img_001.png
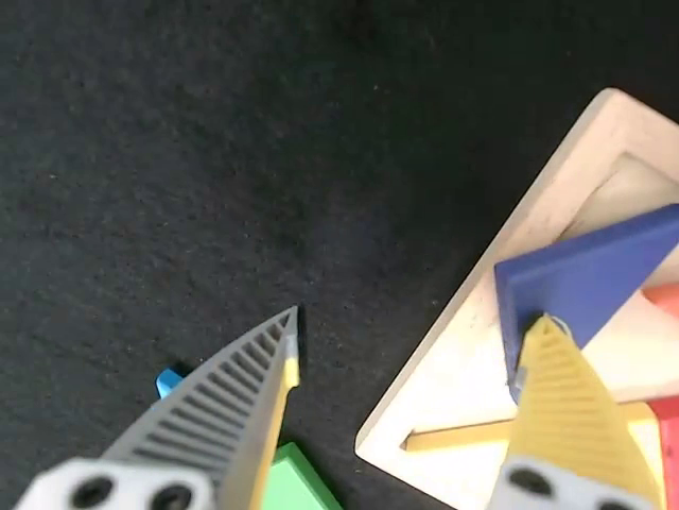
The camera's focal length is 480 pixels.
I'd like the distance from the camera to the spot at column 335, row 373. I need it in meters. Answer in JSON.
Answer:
{"value_m": 0.137}
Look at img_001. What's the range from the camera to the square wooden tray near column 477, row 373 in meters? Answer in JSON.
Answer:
{"value_m": 0.130}
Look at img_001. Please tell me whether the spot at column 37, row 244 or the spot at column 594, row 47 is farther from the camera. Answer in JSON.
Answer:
{"value": "spot at column 37, row 244"}
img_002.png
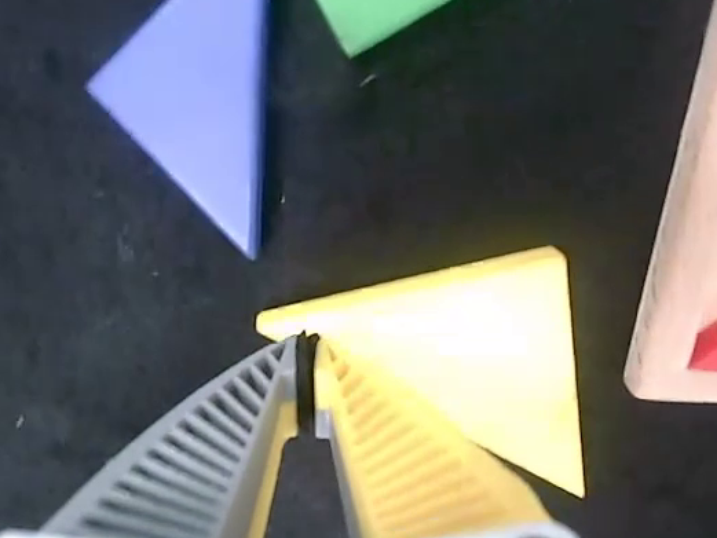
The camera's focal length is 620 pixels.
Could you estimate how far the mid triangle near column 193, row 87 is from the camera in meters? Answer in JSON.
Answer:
{"value_m": 0.118}
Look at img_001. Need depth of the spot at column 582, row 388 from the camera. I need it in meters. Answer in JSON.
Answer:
{"value_m": 0.095}
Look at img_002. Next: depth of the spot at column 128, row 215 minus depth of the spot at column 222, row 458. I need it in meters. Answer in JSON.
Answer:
{"value_m": 0.044}
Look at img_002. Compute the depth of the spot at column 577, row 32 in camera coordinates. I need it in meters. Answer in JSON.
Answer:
{"value_m": 0.123}
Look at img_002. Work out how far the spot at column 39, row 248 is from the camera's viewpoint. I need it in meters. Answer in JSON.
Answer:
{"value_m": 0.139}
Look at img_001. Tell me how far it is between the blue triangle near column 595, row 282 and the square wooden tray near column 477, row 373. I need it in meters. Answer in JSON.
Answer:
{"value_m": 0.038}
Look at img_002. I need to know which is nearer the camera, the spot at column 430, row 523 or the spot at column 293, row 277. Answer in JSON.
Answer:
{"value": "spot at column 430, row 523"}
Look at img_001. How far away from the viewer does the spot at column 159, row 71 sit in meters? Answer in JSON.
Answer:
{"value_m": 0.114}
